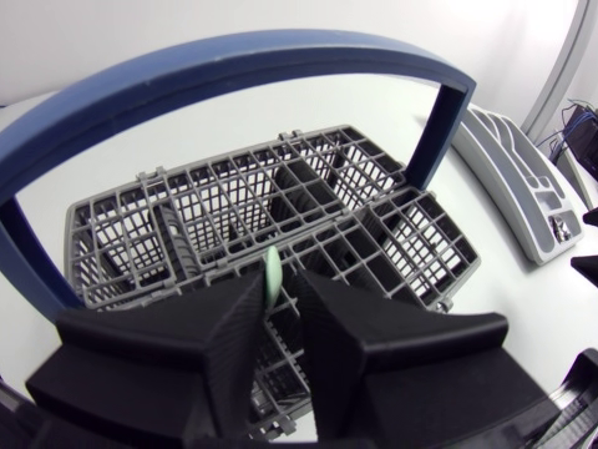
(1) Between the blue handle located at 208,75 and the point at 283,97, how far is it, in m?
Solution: About 0.459 m
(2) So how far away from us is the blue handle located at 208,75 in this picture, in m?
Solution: About 0.048 m
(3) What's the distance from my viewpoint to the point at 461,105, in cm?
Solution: About 12.3 cm
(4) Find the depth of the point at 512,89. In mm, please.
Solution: About 794 mm
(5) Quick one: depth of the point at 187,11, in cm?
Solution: About 40.0 cm
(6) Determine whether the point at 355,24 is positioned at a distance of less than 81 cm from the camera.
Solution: Yes
